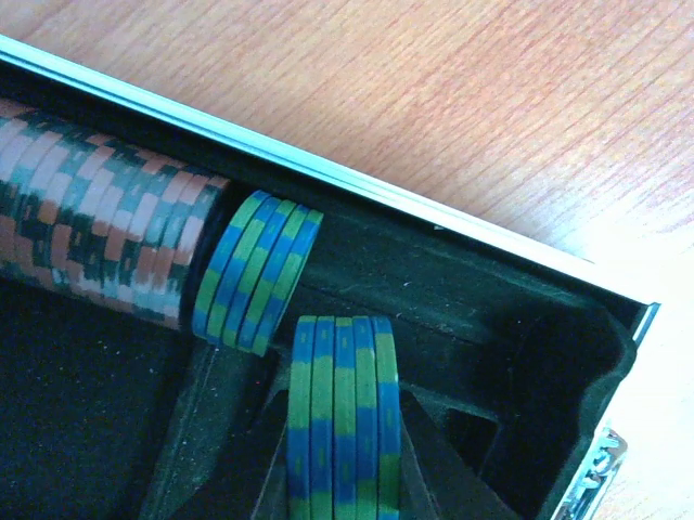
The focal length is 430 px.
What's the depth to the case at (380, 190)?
It's 10.1 cm away.
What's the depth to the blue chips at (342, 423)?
It's 6.6 cm away.
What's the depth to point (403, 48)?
It's 12.3 cm away.
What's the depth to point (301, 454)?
It's 6.3 cm away.
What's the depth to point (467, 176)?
It's 13.4 cm away.
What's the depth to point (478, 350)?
It's 13.9 cm away.
